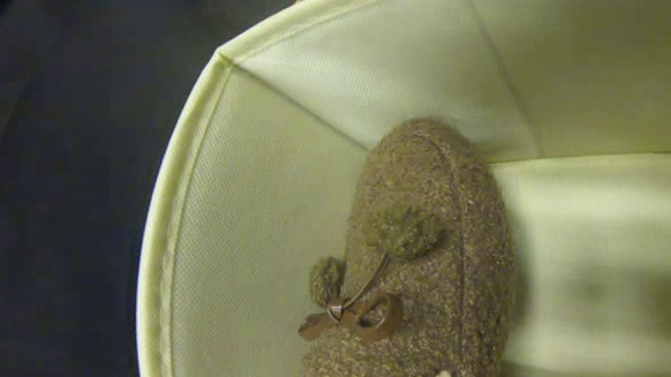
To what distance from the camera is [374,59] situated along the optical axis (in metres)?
0.136

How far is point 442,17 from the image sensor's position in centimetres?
10.8

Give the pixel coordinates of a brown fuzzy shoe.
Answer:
(414, 273)

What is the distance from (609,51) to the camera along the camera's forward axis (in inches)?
3.86

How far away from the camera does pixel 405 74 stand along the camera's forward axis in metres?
0.143

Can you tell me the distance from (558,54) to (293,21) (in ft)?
0.304

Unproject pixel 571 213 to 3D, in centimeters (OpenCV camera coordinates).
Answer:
(13.0, 1.3, 18.1)

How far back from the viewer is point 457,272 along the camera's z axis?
0.117 meters

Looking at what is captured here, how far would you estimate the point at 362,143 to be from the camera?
203mm

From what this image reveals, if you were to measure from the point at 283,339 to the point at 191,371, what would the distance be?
0.156ft

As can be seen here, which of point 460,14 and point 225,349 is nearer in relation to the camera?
point 460,14

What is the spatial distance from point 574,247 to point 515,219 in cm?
4.0

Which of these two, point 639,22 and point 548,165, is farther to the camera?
point 548,165

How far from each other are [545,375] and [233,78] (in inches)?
8.96

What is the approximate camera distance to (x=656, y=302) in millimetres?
132

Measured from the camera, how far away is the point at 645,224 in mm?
150

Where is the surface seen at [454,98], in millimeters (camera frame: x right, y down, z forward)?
(48, -46, 154)

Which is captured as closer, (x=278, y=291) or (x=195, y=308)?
(x=195, y=308)
